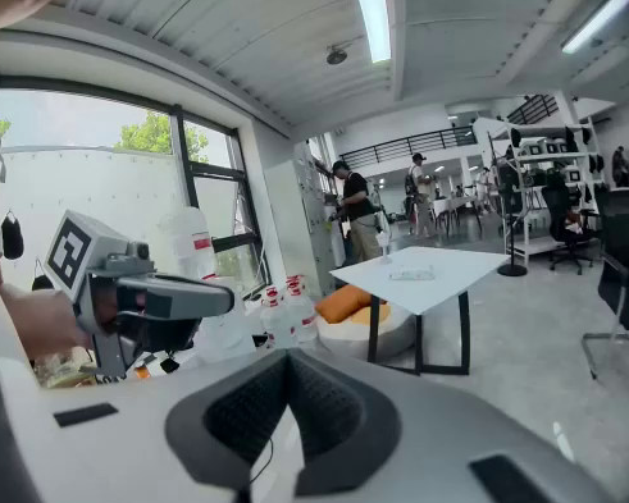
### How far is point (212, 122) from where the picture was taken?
186.1 cm

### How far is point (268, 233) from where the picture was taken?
241.9 cm

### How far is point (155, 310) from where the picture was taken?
12.8 cm

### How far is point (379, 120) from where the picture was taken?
620.2 cm

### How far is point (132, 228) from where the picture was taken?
105.9 cm

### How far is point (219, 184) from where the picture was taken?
202.2 cm

